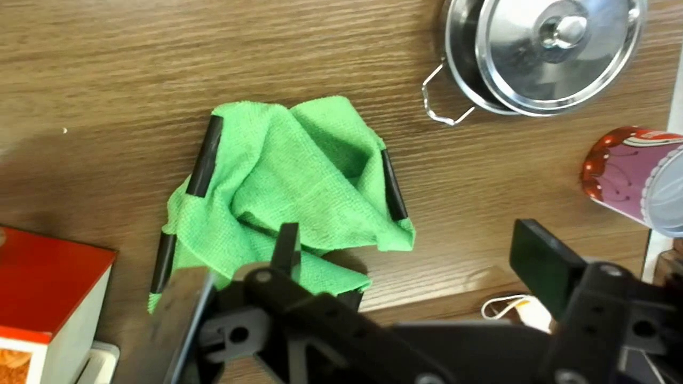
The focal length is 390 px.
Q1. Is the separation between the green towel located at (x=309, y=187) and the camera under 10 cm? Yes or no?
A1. no

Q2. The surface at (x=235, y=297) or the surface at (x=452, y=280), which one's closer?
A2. surface at (x=235, y=297)

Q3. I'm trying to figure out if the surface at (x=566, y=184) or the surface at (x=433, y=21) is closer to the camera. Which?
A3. surface at (x=433, y=21)

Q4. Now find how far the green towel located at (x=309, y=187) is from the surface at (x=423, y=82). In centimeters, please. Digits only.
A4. 10.4

